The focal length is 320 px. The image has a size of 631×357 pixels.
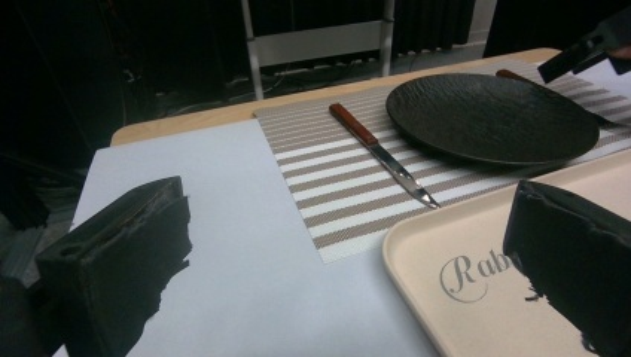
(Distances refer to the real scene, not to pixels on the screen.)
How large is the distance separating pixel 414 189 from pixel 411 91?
0.560ft

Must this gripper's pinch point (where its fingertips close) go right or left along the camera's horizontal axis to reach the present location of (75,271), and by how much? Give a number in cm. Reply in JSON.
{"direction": "left", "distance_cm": 5.1}

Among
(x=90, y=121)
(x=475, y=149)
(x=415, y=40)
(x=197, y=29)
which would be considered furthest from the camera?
(x=415, y=40)

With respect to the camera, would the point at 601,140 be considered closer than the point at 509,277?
No

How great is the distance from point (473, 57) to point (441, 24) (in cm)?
33.6

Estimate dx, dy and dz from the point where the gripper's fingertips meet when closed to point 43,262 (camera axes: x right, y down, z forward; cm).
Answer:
(-5.7, 0.8, -5.8)

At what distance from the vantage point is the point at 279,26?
183.4cm

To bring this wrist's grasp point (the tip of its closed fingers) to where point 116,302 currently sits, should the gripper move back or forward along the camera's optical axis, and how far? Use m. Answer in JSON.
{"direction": "back", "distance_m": 0.050}

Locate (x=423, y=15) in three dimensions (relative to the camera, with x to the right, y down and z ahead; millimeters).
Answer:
(759, -1132, 2229)

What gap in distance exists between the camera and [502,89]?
1.314 ft

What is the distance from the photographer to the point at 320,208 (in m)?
0.269

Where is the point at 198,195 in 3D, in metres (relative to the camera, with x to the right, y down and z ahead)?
(-0.104, 0.016, 0.291)

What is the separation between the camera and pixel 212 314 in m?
0.200

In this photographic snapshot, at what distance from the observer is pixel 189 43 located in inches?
60.95

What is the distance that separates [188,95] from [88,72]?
0.670 meters

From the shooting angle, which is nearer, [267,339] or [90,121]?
[267,339]

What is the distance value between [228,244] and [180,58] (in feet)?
5.426

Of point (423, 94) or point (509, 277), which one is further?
point (423, 94)

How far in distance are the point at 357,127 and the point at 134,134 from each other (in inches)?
11.66

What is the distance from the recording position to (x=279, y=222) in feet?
0.854

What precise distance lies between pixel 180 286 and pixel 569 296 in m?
0.213

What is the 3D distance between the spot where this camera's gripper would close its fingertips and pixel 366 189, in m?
0.176

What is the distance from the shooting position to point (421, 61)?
2.285m

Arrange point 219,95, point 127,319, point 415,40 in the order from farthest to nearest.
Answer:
1. point 415,40
2. point 219,95
3. point 127,319

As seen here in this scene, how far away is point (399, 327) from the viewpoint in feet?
0.617

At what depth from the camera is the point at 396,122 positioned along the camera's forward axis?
0.332 metres

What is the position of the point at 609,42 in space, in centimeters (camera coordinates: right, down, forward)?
(28.6, -13.2, 31.1)
